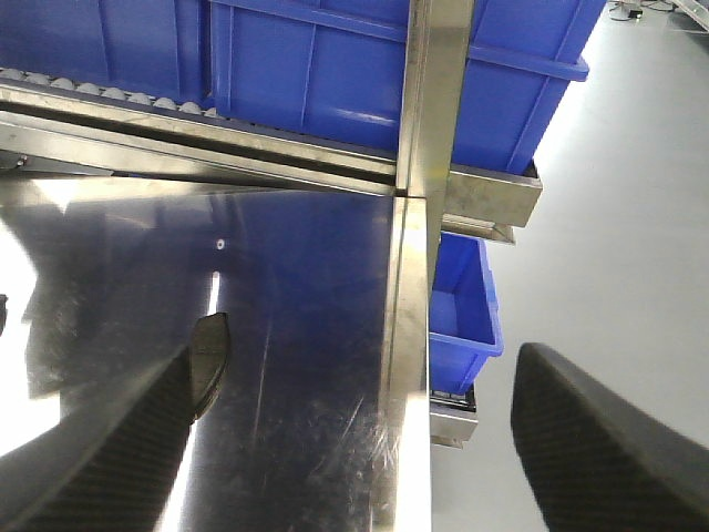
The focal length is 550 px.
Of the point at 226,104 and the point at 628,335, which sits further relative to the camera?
the point at 628,335

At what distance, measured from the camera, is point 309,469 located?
40.7 cm

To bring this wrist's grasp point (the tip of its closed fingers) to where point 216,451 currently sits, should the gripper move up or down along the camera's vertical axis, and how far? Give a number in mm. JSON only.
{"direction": "down", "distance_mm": 123}

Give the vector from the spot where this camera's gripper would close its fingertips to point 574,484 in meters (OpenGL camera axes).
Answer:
(0.033, -0.006, 0.036)

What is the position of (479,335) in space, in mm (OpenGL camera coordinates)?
(262, -185, -1167)

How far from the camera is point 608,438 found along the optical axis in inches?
3.18

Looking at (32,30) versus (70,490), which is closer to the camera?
(70,490)

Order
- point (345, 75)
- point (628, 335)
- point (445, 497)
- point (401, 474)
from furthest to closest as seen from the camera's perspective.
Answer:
1. point (628, 335)
2. point (445, 497)
3. point (345, 75)
4. point (401, 474)

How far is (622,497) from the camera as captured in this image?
0.07 metres

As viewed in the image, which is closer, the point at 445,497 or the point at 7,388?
the point at 7,388

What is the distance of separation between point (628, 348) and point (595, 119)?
1.28 metres

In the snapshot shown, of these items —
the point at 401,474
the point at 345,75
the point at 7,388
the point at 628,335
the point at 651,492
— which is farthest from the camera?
the point at 628,335

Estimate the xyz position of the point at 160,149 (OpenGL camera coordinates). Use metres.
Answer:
(-0.248, 0.126, -0.698)

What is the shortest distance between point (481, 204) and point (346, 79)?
24.8 centimetres

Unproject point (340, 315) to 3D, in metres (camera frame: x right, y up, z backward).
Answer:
(-0.015, -0.065, -0.532)

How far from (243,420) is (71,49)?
604 mm

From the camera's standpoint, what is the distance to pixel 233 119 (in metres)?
0.76

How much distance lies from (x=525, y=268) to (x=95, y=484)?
1.75 meters

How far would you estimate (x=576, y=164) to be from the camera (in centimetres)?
218.7

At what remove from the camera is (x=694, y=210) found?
1949 mm

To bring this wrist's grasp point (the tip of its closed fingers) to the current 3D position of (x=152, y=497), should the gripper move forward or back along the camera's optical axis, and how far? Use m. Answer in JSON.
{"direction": "back", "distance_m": 0.030}

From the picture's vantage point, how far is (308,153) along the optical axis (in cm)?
73.0

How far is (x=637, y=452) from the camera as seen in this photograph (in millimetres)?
77

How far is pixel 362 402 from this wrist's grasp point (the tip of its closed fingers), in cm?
34.7

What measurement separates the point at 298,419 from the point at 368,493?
80 millimetres

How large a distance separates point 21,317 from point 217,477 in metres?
0.26

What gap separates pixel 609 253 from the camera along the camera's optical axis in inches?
69.96
